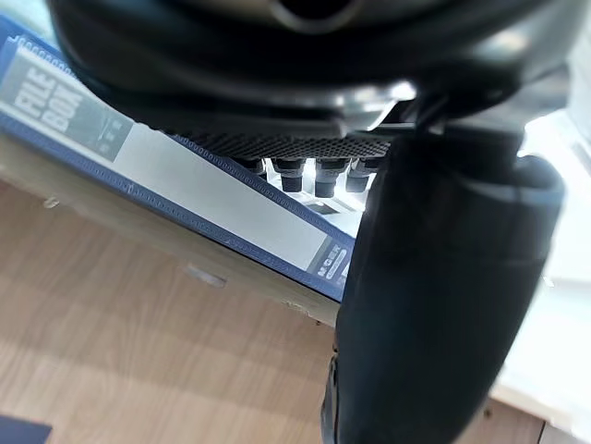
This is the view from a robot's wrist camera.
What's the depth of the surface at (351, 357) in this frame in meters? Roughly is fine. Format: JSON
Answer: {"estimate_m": 0.07}
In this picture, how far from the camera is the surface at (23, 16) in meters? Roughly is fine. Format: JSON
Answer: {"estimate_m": 0.10}
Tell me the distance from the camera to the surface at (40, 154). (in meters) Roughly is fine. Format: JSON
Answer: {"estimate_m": 0.12}
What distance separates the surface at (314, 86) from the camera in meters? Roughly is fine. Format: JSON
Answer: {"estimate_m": 0.05}
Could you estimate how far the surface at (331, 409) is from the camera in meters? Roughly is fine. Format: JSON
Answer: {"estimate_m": 0.07}
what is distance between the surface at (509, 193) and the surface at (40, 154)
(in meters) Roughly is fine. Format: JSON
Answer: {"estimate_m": 0.17}
